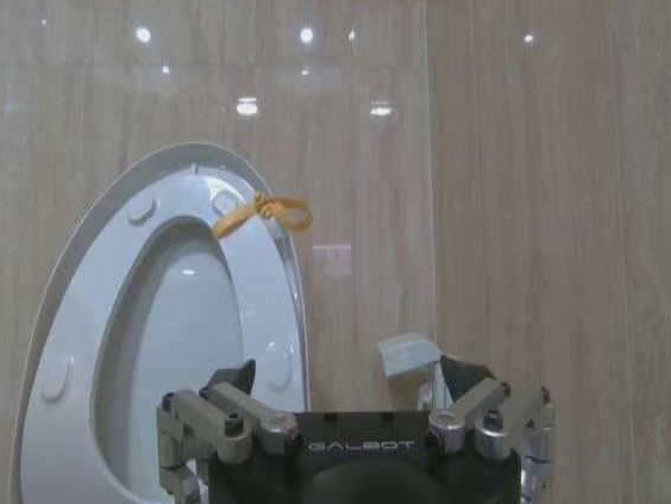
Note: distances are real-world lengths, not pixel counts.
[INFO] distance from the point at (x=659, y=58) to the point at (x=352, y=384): 71.5 cm.
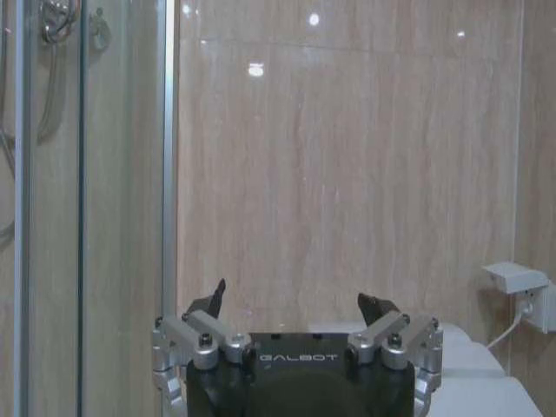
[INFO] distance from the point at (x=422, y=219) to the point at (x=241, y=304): 60.7 cm.
